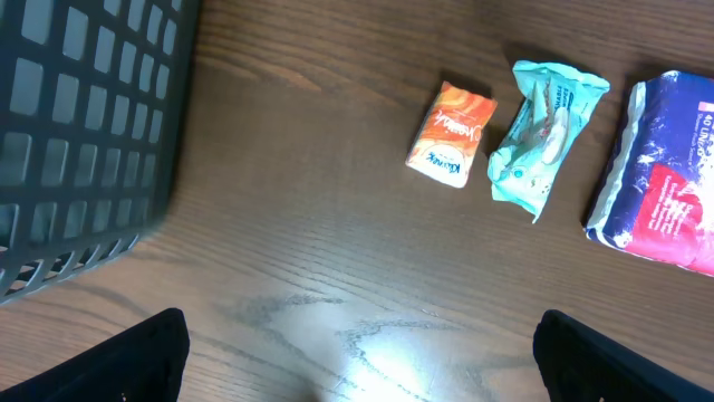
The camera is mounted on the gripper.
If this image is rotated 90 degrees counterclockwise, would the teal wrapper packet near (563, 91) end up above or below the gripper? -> Above
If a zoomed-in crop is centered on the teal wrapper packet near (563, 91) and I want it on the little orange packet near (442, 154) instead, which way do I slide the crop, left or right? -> Left
